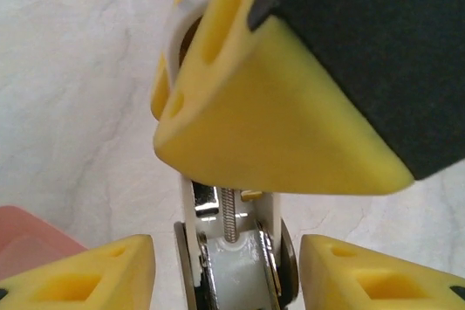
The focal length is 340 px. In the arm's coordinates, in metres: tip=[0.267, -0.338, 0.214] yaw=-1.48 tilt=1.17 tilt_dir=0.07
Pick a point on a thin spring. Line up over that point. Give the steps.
Thin spring: at (228, 212)
Spot straight below the gripper: (227, 253)
Offset right in the picture ≈ -0.002 m
Offset up in the picture ≈ 0.001 m
Picture right, in the arm's axes = (cos(yaw), sin(yaw)) = (cos(-1.48), sin(-1.48)) = (0.091, -0.996)
Picture up, in the arm's axes = (-sin(yaw), cos(yaw)) = (0.996, 0.091)
Move = offset right × picture right + offset up × picture up = -0.002 × (0.091, -0.996) + 0.001 × (0.996, 0.091) = (0.001, 0.002) m
Target = tip + move = (0.267, -0.338) + (0.001, 0.002) = (0.268, -0.336) m
Length of the move = √(0.001² + 0.002²) = 0.002 m
Lined up before the move (within 0.02 m)? 0.002 < 0.02, so yes
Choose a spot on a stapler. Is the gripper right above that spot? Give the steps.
Stapler: at (235, 255)
Spot straight below the gripper: (227, 253)
Offset right in the picture ≈ 0.001 m
Offset up in the picture ≈ -0.005 m
Picture right, in the arm's axes = (cos(yaw), sin(yaw)) = (cos(-1.48), sin(-1.48)) = (0.091, -0.996)
Picture up, in the arm's axes = (-sin(yaw), cos(yaw)) = (0.996, 0.091)
Move = offset right × picture right + offset up × picture up = 0.001 × (0.091, -0.996) + (-0.005) × (0.996, 0.091) = (-0.005, -0.001) m
Target = tip + move = (0.267, -0.338) + (-0.005, -0.001) = (0.262, -0.339) m
Length of the move = √((-0.005)² + (-0.001)²) = 0.005 m
Lined up (within 0.02 m)? 0.005 < 0.02, so yes
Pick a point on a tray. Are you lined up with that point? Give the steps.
Tray: at (3, 243)
Spot straight below the gripper: (227, 253)
Offset right in the picture ≈ -0.166 m
Offset up in the picture ≈ 0.071 m
Picture right, in the arm's axes = (cos(yaw), sin(yaw)) = (cos(-1.48), sin(-1.48)) = (0.091, -0.996)
Picture up, in the arm's axes = (-sin(yaw), cos(yaw)) = (0.996, 0.091)
Move = offset right × picture right + offset up × picture up = -0.166 × (0.091, -0.996) + 0.071 × (0.996, 0.091) = (0.056, 0.172) m
Target = tip + move = (0.267, -0.338) + (0.056, 0.172) = (0.323, -0.166) m
Length of the move = √(0.056² + 0.172²) = 0.181 m
Lined up (within 0.02 m)? 0.181 ≥ 0.02, so no
